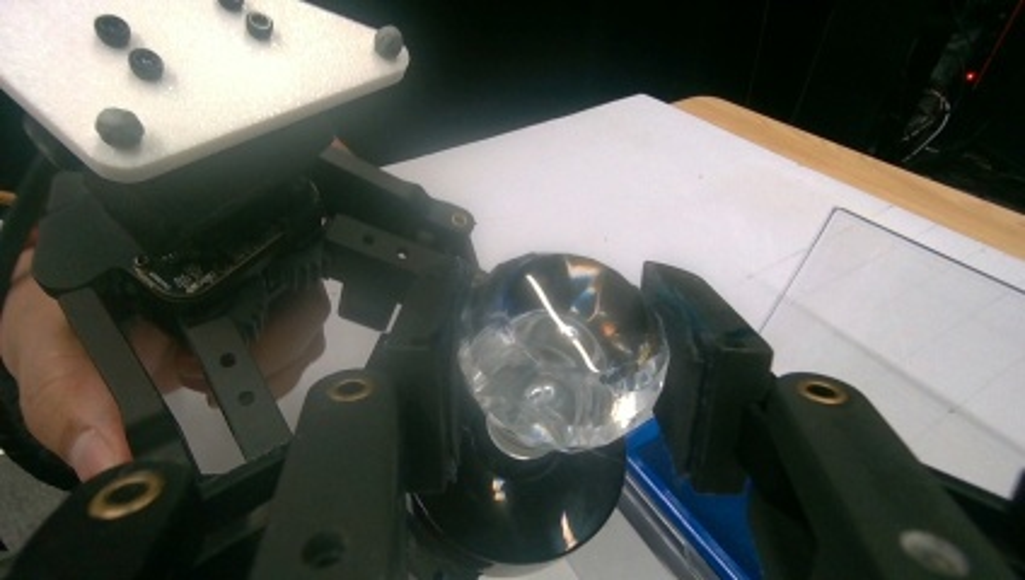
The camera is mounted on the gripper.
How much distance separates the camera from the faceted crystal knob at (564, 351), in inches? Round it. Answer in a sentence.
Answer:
The distance from the camera to the faceted crystal knob at (564, 351) is 4 inches.
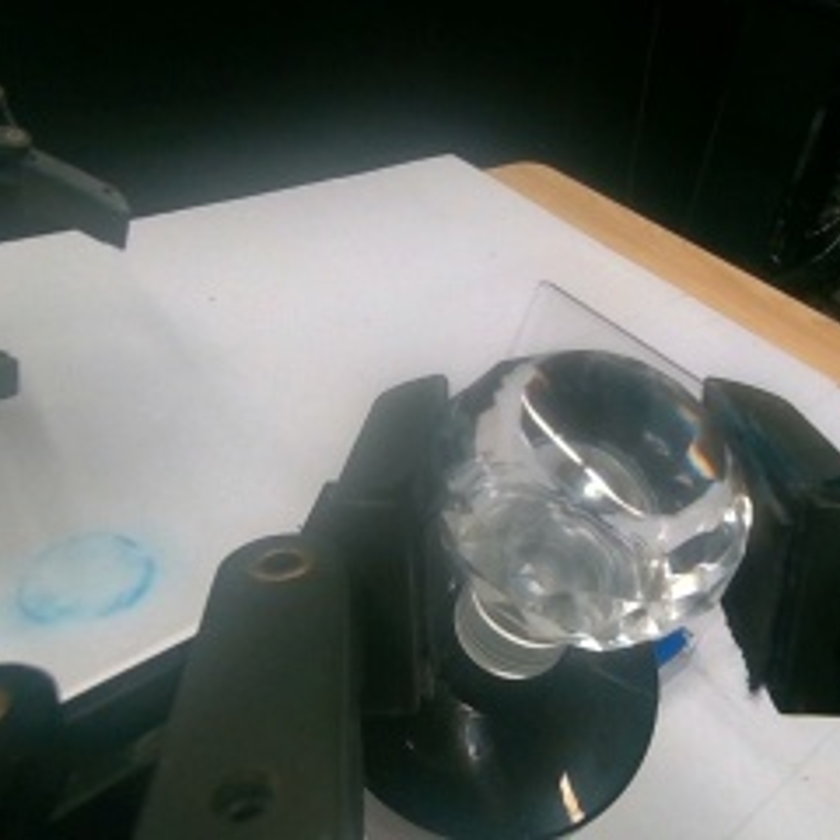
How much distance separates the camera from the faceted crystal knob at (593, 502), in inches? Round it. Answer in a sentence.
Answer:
The distance from the camera to the faceted crystal knob at (593, 502) is 3 inches.
